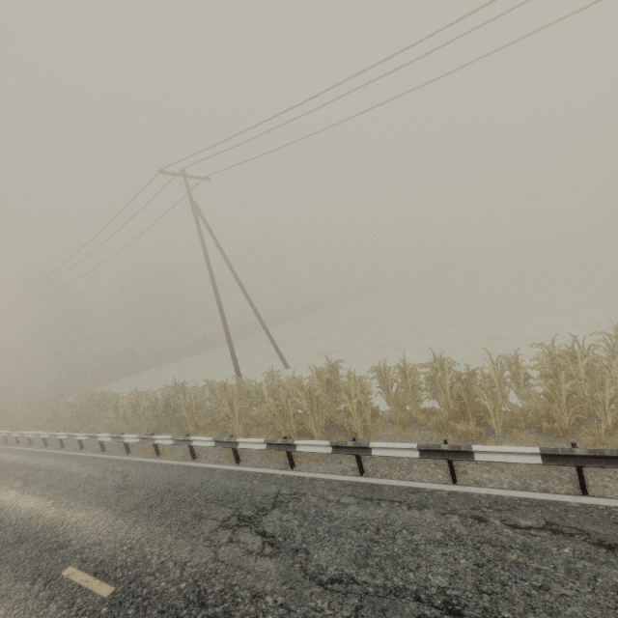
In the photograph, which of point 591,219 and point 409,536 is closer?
point 409,536

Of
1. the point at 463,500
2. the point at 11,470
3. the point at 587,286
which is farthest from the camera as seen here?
the point at 587,286

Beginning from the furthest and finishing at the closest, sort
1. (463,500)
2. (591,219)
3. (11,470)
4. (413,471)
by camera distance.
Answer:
(591,219) → (11,470) → (413,471) → (463,500)

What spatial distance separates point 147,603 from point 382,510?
13.9 ft

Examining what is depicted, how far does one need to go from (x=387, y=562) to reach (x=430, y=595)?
74 centimetres

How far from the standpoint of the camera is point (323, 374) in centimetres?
1091

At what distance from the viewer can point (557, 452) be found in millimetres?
5023

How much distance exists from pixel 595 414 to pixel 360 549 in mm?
6350

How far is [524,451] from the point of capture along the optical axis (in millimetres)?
5246

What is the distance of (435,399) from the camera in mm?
10594

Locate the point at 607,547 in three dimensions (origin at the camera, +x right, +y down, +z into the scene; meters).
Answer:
(3.99, 3.18, 4.12)

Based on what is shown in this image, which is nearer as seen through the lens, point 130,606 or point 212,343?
point 130,606

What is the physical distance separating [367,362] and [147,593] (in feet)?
47.2

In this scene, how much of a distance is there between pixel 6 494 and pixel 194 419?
654 cm

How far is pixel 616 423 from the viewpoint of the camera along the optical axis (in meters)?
6.11

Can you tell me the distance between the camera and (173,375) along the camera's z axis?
3266 cm

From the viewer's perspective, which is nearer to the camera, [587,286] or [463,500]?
[463,500]

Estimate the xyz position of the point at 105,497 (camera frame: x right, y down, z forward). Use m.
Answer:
(-5.84, 5.43, 8.88)

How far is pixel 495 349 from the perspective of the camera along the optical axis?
14.8m

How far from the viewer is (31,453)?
50.2 ft
